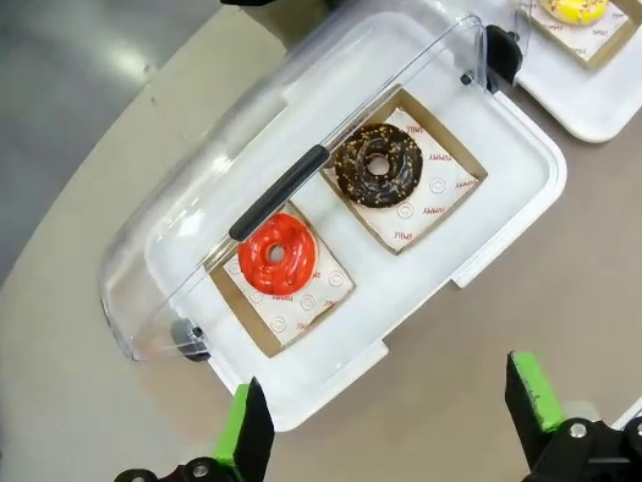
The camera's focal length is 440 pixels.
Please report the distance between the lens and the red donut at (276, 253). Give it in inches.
19.7 in.
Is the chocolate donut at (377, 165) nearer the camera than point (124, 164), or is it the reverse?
The chocolate donut at (377, 165).
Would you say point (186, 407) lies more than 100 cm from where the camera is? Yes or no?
No.
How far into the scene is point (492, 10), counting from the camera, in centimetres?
46.0 cm.
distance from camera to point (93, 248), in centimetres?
173.6 cm.
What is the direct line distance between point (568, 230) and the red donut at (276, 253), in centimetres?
32.6 cm.
